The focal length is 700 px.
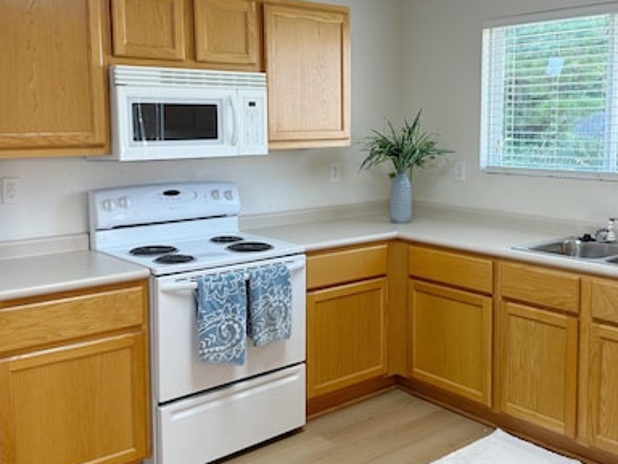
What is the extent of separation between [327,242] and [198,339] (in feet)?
2.64

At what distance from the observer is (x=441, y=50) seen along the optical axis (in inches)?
161

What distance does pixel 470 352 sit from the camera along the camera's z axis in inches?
132

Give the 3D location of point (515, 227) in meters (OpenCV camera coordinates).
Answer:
(1.12, -0.02, 3.73)

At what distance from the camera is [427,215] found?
423 centimetres

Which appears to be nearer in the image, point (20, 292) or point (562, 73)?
point (20, 292)

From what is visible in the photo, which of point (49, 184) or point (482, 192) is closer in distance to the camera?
point (49, 184)

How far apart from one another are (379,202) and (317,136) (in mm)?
925

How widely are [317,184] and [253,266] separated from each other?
1122 mm

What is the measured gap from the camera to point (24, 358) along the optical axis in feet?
8.41

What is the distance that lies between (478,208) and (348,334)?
1.09 metres

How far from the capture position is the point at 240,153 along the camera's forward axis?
3251mm

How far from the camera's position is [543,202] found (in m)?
3.63

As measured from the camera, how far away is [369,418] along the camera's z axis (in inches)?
139

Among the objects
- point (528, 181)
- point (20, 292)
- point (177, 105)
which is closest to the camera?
point (20, 292)

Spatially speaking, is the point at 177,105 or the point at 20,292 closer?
the point at 20,292

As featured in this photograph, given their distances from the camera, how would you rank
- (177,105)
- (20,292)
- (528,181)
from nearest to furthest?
(20,292) < (177,105) < (528,181)

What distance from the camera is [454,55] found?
4.01 meters

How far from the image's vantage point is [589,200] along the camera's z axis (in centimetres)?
341

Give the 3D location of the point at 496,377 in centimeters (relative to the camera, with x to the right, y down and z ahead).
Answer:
(87, 67, 325)

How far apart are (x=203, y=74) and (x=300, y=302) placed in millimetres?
1103

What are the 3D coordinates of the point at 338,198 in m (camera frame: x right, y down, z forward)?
(0.18, -0.20, 4.16)

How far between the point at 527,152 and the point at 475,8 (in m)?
0.87
